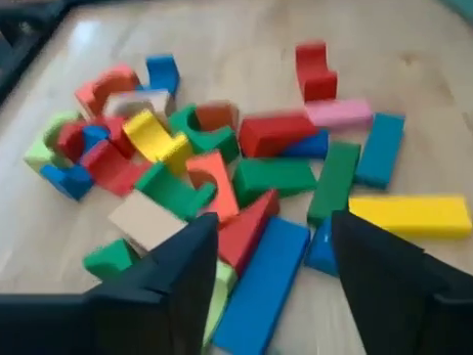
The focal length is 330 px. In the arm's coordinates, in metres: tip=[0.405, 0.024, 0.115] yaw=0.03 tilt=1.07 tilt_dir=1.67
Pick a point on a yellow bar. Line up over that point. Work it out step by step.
Yellow bar: pixel (422, 216)
Going straight down, the gripper lands at: (289, 336)
Gap right in the picture ≈ 0.094 m
Gap up in the picture ≈ 0.065 m
Picture right, in the arm's axes = (cos(yaw), sin(yaw)) = (cos(0.03), sin(0.03)) = (1.000, 0.030)
Picture up, in the arm's axes = (-sin(yaw), cos(yaw)) = (-0.030, 1.000)
Move = gap right × picture right + gap up × picture up = 0.094 × (1.000, 0.030) + 0.065 × (-0.030, 1.000) = (0.092, 0.068) m
Target = tip + move = (0.405, 0.024) + (0.092, 0.068) = (0.497, 0.092) m
Distance to move = √(0.092² + 0.068²) = 0.114 m
Lined up to begin with (within 0.02 m)? 0.114 ≥ 0.02, so no
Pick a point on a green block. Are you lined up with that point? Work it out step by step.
Green block: pixel (338, 172)
Going straight down, the gripper lands at: (289, 336)
Gap right in the picture ≈ 0.046 m
Gap up in the picture ≈ 0.108 m
Picture right, in the arm's axes = (cos(yaw), sin(yaw)) = (cos(0.03), sin(0.03)) = (1.000, 0.030)
Picture up, in the arm's axes = (-sin(yaw), cos(yaw)) = (-0.030, 1.000)
Move = gap right × picture right + gap up × picture up = 0.046 × (1.000, 0.030) + 0.108 × (-0.030, 1.000) = (0.043, 0.109) m
Target = tip + move = (0.405, 0.024) + (0.043, 0.109) = (0.448, 0.133) m
Distance to move = √(0.043² + 0.109²) = 0.117 m
Lined up (within 0.02 m)? 0.117 ≥ 0.02, so no
